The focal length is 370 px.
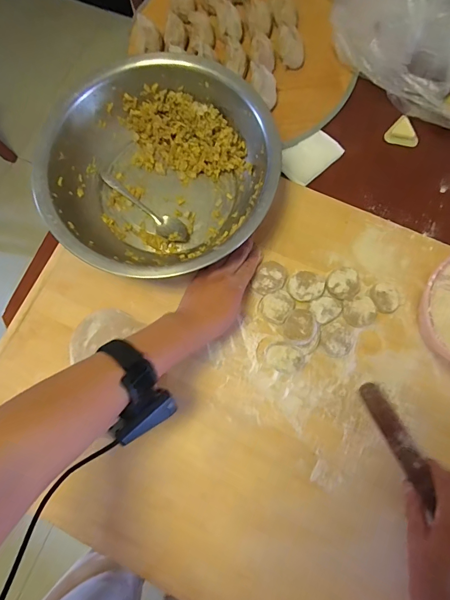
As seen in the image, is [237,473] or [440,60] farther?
[440,60]

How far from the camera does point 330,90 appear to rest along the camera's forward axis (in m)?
0.619

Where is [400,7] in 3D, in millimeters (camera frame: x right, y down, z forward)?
(247, -411, 515)

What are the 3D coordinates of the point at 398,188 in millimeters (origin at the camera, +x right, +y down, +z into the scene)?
(273, -175, 575)

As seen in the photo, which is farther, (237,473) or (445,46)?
(445,46)

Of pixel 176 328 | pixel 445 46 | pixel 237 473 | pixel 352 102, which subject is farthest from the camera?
pixel 352 102

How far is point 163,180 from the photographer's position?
550 millimetres

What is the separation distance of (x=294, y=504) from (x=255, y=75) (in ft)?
2.067

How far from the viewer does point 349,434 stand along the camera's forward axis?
46.2 centimetres

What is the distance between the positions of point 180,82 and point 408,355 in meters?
0.489

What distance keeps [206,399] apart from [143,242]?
0.789 ft

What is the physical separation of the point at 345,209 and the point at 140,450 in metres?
0.432

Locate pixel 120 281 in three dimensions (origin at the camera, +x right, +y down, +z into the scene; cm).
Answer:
(-14.5, -2.6, 50.9)

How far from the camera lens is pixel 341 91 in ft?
2.022

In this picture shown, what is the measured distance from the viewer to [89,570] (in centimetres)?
66.8

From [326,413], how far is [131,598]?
0.511 meters

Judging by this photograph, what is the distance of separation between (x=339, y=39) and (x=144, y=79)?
1.038ft

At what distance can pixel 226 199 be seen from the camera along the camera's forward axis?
0.540m

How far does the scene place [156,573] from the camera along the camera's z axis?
43.2cm

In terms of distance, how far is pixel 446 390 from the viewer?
1.533 feet

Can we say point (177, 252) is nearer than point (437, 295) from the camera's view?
No

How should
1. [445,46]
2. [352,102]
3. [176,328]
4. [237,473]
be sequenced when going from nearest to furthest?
[176,328], [237,473], [445,46], [352,102]

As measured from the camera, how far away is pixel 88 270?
20.12 inches
